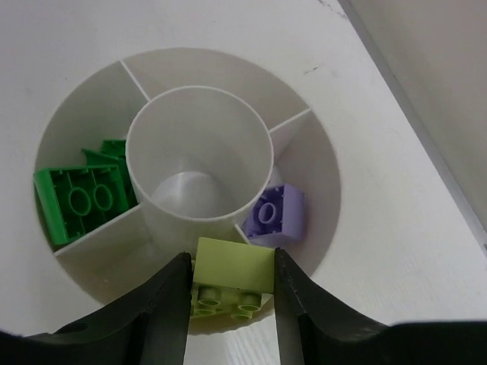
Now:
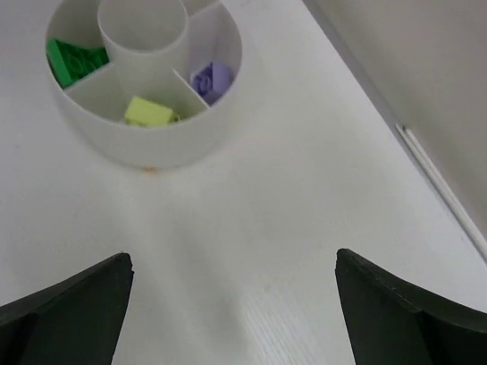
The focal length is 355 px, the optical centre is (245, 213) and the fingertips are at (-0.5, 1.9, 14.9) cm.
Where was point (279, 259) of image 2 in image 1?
out of view
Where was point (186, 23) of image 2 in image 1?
[272, 154]
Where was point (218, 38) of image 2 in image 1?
[294, 140]
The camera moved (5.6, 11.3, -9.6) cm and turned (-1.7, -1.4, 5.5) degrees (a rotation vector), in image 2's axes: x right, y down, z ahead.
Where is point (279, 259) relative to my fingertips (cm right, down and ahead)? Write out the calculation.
Same point in image 1: out of view, so can't triangulate
Estimated depth ≈ 33.2 cm
Right of the camera = (x − centre x) × depth ÷ focal length = (279 − 245) × 33.2 ÷ 355 = 3.2 cm
Down from the camera = (y − centre y) × depth ÷ focal length = (259 − 213) × 33.2 ÷ 355 = 4.3 cm
From the fingertips = (right, down, depth) − fingertips = (3.2, 4.3, 33.2) − (-0.5, 1.9, 14.9) = (3.7, 2.4, 18.3) cm
Would closing now pinch that exact spot? no
